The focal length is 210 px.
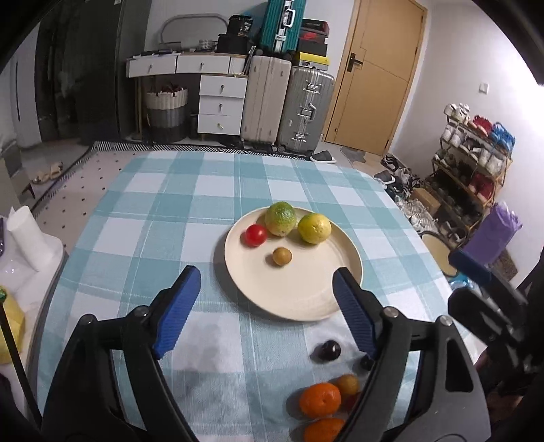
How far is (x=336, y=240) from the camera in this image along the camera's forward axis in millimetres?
333

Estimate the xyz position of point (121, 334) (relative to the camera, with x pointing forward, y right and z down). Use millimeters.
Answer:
(55, -56, 47)

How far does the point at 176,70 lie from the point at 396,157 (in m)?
2.50

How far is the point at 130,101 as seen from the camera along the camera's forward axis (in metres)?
1.34

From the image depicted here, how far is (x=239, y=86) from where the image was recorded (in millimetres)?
1319

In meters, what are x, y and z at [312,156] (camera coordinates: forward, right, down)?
(1.668, 0.379, -0.471)

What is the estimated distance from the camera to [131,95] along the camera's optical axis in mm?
1315

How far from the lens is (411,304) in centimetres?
26.1

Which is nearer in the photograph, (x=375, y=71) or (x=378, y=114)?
(x=375, y=71)

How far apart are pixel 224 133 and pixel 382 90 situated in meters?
1.77

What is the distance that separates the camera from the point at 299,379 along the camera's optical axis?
0.565 feet

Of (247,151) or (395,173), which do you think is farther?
(395,173)

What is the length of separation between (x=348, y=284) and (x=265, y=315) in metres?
0.17

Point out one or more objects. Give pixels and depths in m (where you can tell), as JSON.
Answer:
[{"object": "dark plum", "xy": [329, 351], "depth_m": 0.184}, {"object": "yellow fruit", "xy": [314, 228], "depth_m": 0.301}, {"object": "small brown fruit", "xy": [282, 256], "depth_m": 0.273}, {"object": "cream plate", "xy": [306, 296], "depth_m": 0.256}, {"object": "paper roll", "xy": [26, 238]}, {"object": "red tomato", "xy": [256, 234], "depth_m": 0.292}]

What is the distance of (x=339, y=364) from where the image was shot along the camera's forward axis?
0.616ft

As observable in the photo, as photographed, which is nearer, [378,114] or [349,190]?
[349,190]

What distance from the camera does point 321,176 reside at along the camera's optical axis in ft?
1.72

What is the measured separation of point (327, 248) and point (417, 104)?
8.259 feet
